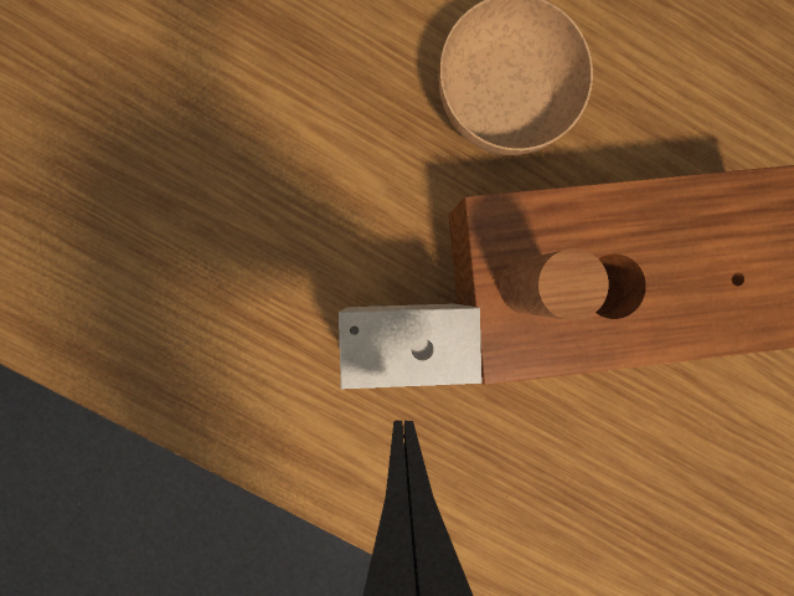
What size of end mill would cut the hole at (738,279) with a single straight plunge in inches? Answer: 0.3 inches
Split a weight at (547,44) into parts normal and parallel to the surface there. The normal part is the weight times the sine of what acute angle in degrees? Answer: 34 degrees
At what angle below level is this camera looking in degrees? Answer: 87 degrees
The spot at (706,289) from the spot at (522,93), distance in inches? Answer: 6.2 inches
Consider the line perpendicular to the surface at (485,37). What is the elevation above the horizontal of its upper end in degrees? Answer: 42 degrees
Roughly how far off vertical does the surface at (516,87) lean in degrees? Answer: 90 degrees
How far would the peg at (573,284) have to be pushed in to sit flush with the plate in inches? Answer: 2.1 inches
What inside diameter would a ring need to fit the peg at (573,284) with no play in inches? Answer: 1.1 inches
